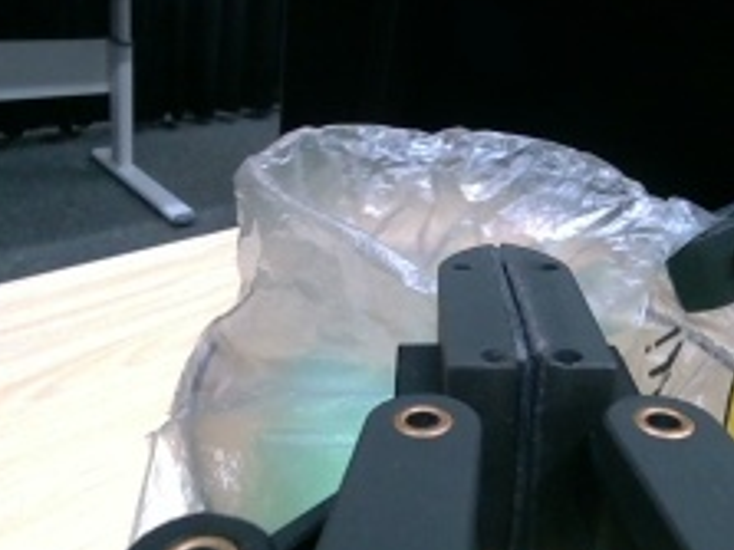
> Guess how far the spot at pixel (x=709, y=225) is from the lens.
approx. 21.3 cm
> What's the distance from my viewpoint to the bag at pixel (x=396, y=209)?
approx. 20.1 cm
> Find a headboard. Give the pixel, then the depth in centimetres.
I don't see a headboard.
